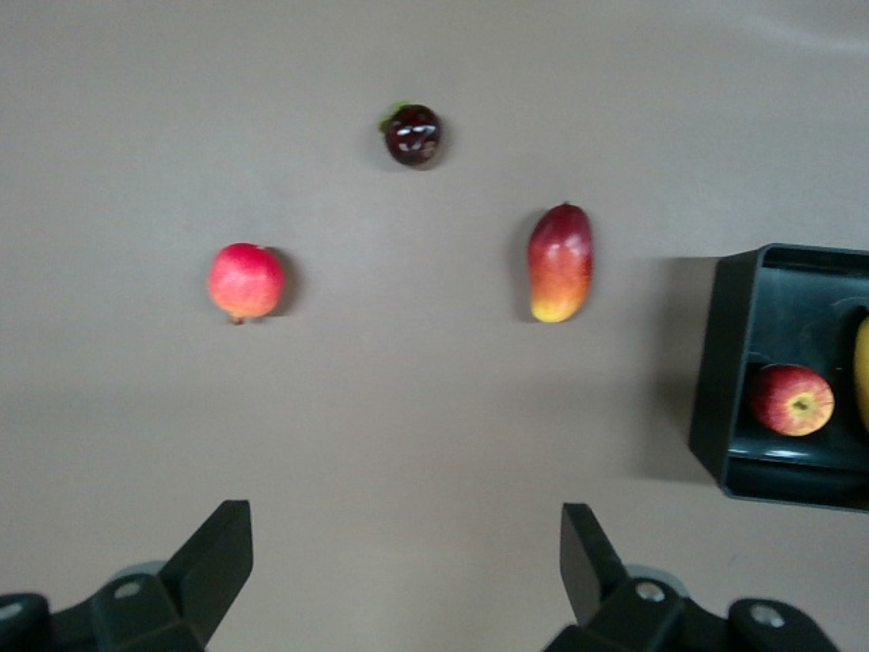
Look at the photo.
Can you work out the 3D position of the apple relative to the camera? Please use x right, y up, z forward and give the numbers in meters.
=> [0.350, -0.068, 0.519]
